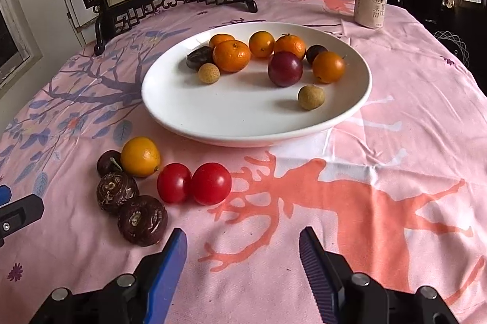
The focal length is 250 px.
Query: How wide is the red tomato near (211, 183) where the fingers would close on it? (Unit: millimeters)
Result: 30 millimeters
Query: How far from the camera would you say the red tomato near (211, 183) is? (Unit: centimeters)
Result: 17.0 centimeters
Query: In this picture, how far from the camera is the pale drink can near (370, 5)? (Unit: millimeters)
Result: 341 millimeters
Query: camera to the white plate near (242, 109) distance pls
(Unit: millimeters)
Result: 243 millimeters
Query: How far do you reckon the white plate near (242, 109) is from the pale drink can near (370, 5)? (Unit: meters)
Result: 0.363 meters
